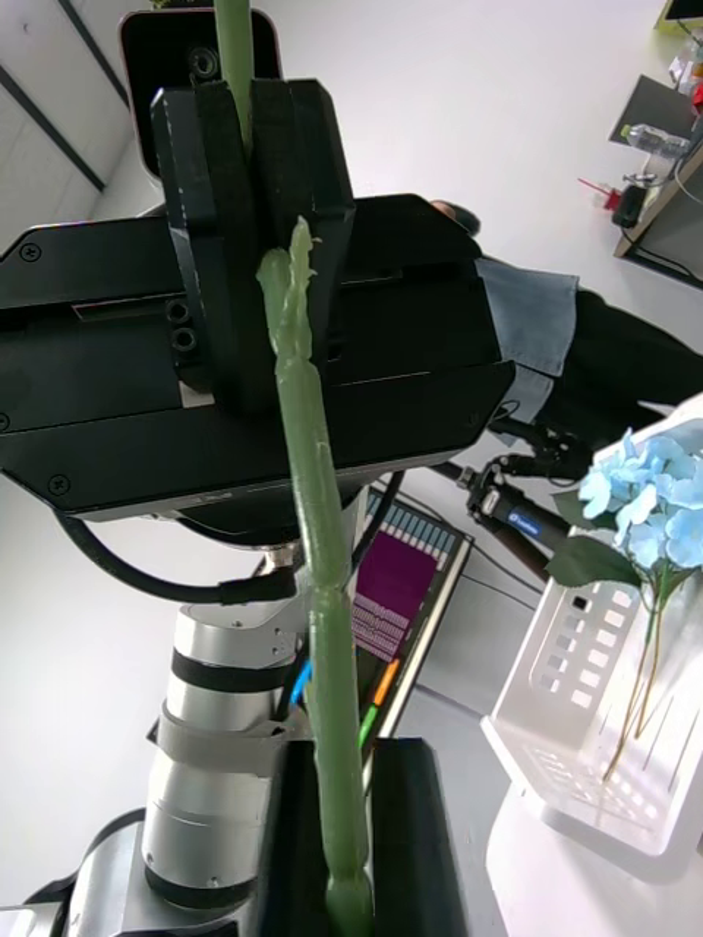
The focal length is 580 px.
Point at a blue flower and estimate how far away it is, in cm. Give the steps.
Position in the image: (680, 538)
Opposite edges: (683, 508), (683, 568)
Apparent size = 568 - 508 = 60 px
Physical size ≈ 5.1 cm
Distance = focal length · physical size / apparent size = 580 · 5.1 / 60 = 49.3 cm
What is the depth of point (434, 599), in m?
1.981
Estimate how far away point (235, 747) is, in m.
0.286
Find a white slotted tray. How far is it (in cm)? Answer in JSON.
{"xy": [557, 723], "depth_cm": 65.7}
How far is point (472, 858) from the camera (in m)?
2.112
